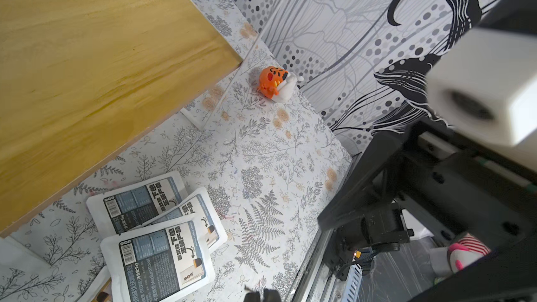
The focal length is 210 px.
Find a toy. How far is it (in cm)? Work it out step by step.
Position in the image: (277, 80)
Edge pixels: (259, 77), (293, 91)
Apparent size = √((293 - 259)² + (91 - 77)²) = 37 px
Physical size ≈ 8.7 cm
Distance = focal length × physical size / apparent size = 210 × 8.7 / 37 = 49.4 cm
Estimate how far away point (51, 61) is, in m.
0.166
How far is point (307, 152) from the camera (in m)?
0.571
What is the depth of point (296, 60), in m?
0.678
